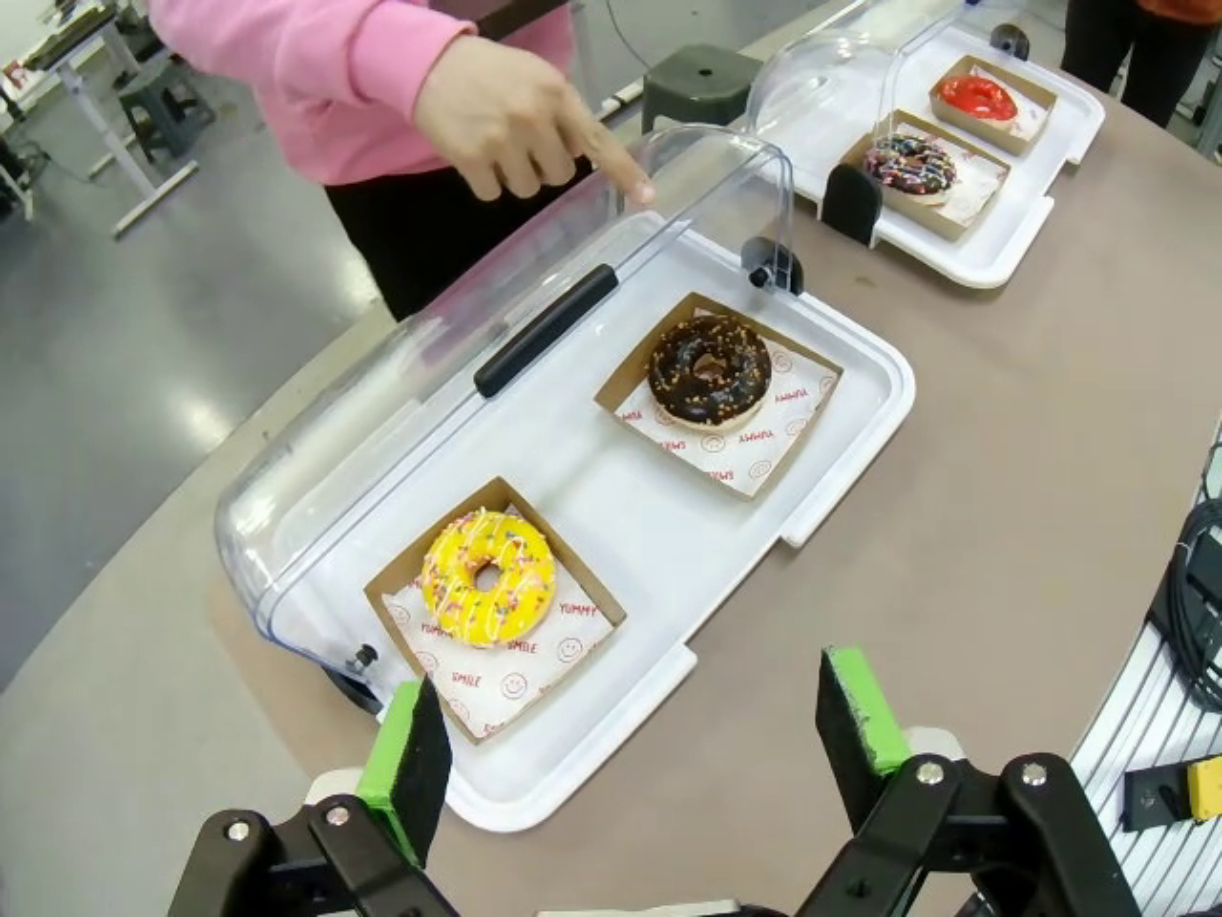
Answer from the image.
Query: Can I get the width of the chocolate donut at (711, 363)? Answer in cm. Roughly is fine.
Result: 9 cm
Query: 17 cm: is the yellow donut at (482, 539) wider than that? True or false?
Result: False
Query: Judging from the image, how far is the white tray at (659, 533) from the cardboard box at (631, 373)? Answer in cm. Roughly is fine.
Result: 13 cm
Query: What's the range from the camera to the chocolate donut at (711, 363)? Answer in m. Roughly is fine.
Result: 0.52 m
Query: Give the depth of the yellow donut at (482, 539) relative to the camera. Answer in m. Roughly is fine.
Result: 0.47 m
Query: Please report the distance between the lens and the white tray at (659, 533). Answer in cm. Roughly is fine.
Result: 49 cm
